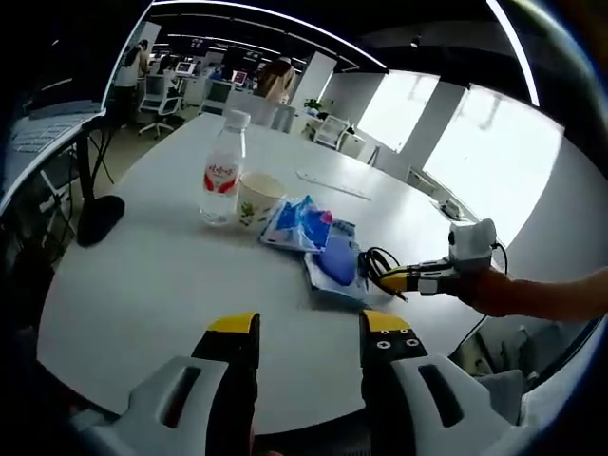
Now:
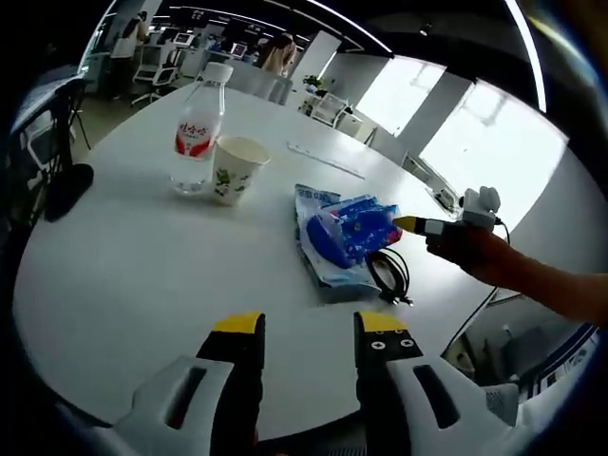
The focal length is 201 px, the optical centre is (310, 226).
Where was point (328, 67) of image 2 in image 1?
[326, 89]
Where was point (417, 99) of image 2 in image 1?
[415, 112]
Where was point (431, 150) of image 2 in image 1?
[434, 163]
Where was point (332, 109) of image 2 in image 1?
[334, 131]
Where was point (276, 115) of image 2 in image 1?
[284, 145]
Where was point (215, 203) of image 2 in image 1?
[240, 232]
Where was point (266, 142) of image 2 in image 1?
[277, 172]
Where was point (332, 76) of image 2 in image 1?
[331, 97]
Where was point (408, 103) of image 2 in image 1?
[407, 117]
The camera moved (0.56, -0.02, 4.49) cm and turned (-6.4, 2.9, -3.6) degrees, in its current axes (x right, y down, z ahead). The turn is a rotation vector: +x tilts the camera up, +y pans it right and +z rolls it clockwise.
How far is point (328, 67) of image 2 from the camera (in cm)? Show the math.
Match in image 1: (326, 89)
Lens distortion: too large to triangulate
Depth ≈ 428.5 cm
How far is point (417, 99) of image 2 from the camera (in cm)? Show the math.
Match in image 1: (415, 112)
Lens distortion: too large to triangulate
Depth ≈ 263.5 cm
